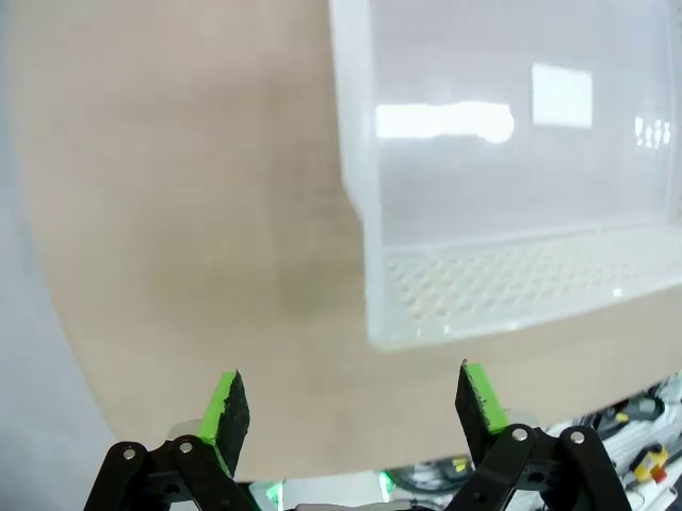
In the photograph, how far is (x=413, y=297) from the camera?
7.52 inches

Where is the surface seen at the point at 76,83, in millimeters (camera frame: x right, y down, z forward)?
(-142, -100, 164)

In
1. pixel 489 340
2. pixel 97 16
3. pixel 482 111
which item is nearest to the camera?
pixel 97 16

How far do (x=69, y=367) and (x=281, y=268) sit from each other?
0.567 feet

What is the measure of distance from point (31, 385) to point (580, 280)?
394 mm

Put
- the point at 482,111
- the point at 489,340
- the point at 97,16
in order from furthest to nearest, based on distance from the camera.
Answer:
the point at 489,340
the point at 482,111
the point at 97,16

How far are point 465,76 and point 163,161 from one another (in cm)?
18.1

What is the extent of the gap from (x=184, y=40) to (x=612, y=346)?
0.449 metres

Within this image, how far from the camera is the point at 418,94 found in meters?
0.204

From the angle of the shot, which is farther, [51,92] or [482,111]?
[482,111]

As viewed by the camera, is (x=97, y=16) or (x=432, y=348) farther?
(x=432, y=348)

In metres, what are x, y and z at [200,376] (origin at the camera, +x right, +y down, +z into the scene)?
(-0.088, 0.075, 0.241)

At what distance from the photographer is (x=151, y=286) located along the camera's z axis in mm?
214

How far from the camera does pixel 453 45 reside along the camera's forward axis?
196 millimetres

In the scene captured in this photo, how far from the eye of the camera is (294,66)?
187 mm

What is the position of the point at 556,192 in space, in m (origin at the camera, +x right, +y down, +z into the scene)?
(0.162, -0.052, 0.244)

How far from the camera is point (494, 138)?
0.728ft

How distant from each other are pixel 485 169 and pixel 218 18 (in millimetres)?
182

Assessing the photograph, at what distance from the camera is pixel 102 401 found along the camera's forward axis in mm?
235

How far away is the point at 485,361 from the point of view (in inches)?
11.22

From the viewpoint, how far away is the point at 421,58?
7.72 inches

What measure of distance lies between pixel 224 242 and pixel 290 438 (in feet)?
0.526

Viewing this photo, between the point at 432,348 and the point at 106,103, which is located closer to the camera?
the point at 106,103
